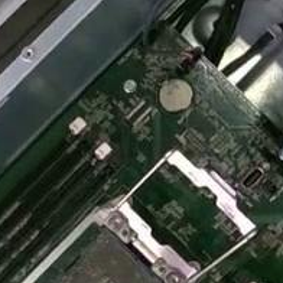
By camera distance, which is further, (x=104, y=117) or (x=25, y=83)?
(x=104, y=117)

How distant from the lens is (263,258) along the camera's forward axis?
0.339 m

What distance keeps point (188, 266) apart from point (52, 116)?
0.381 ft

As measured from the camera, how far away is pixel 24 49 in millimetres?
194

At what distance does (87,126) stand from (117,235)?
6.6cm

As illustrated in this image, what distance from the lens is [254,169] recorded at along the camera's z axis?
0.331 m

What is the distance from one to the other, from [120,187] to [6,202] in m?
0.068

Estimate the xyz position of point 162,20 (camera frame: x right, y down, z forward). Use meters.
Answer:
(0.012, -0.073, 0.352)

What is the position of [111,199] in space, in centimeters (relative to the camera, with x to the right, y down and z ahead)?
(-1.8, 3.4, 33.6)

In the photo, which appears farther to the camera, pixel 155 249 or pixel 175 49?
pixel 175 49

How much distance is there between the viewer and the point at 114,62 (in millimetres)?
348

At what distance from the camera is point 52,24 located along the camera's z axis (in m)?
0.196

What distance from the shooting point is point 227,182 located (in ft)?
1.123

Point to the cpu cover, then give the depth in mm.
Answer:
[191, 201], 340 mm

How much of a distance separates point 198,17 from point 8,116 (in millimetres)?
162

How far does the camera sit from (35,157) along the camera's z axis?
0.337 meters

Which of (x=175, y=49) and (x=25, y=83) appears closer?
(x=25, y=83)

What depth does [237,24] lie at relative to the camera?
0.373 m
